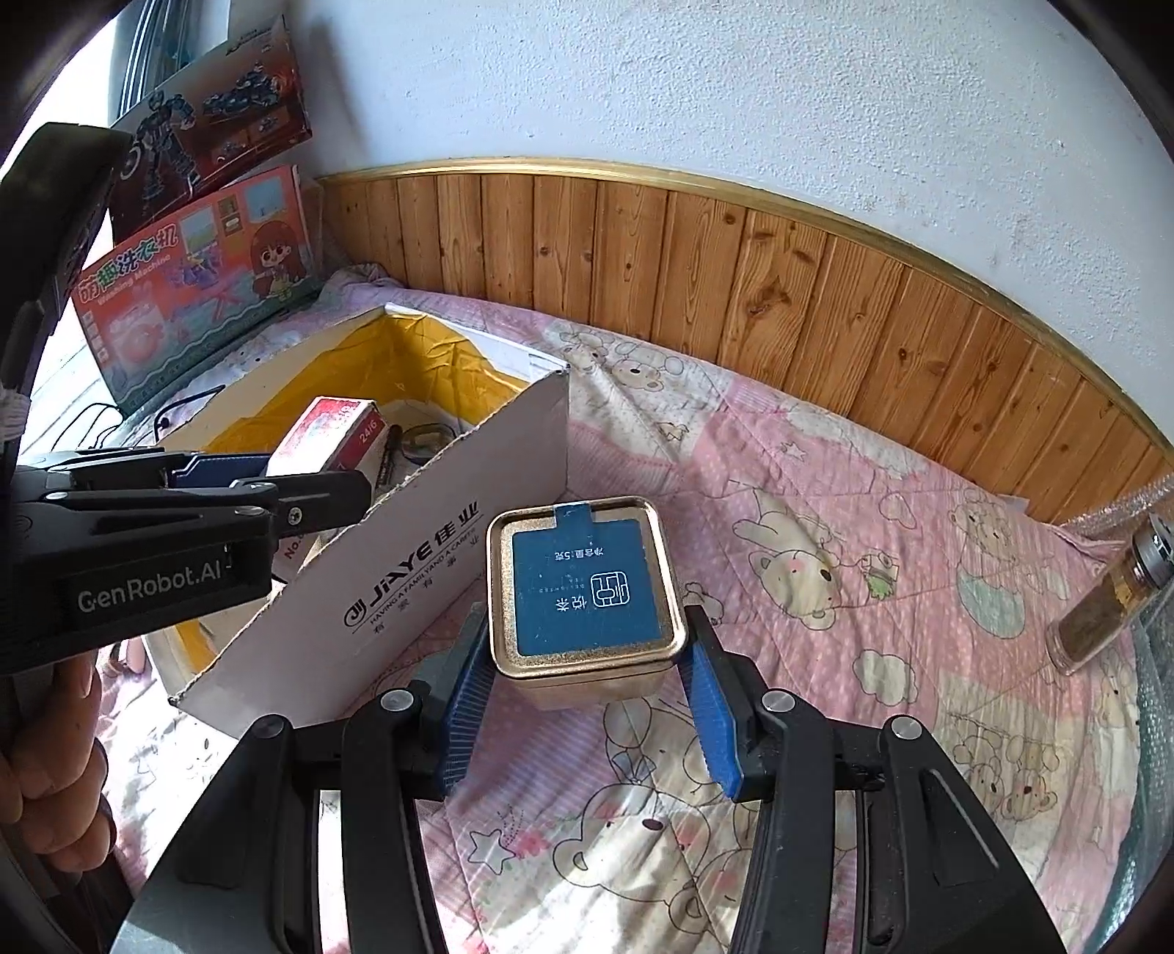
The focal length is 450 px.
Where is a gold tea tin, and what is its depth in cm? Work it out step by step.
Position in the image: (585, 604)
Edge pixels: (489, 616), (675, 589)
Size in the image = √((675 − 489)² + (616 − 589)²) = 188 px
True size ≈ 4.6 cm
Distance from the camera = focal length × true size ÷ size in the image = 450 × 4.6 ÷ 188 = 11.0 cm
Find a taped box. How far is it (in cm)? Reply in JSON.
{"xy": [299, 654], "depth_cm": 18.0}
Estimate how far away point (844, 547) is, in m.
0.346
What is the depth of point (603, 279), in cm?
53.2
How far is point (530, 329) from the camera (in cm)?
56.4
